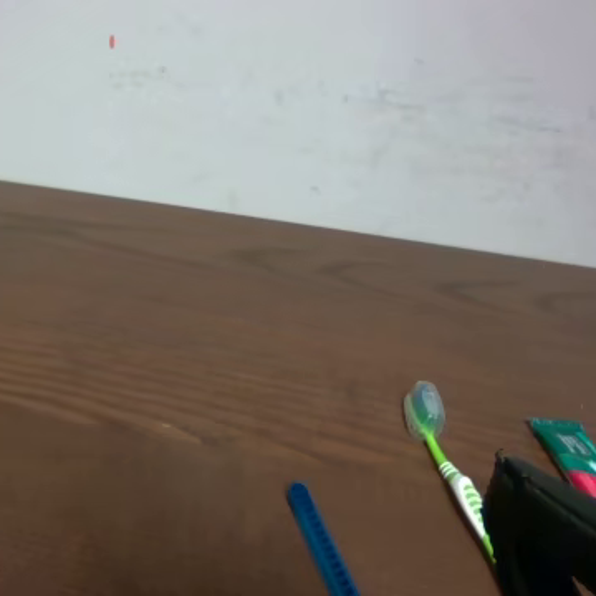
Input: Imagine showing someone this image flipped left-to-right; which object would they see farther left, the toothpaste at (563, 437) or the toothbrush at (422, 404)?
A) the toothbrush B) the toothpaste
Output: B) the toothpaste
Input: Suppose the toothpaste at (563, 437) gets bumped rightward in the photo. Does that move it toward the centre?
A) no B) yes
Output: A) no
